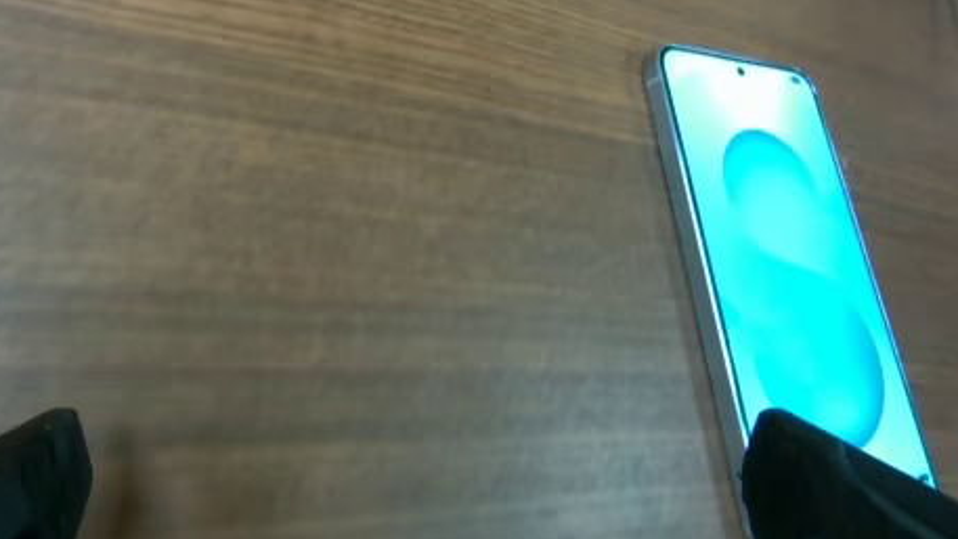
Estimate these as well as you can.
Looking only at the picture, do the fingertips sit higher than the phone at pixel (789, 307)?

No.

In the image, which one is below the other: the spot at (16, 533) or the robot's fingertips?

In the image, the spot at (16, 533) is below the robot's fingertips.

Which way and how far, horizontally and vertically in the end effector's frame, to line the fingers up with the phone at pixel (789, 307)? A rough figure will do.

It's 10 cm to the right and 4 cm down in the gripper's frame.

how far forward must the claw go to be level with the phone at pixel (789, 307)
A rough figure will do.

9 cm or so.

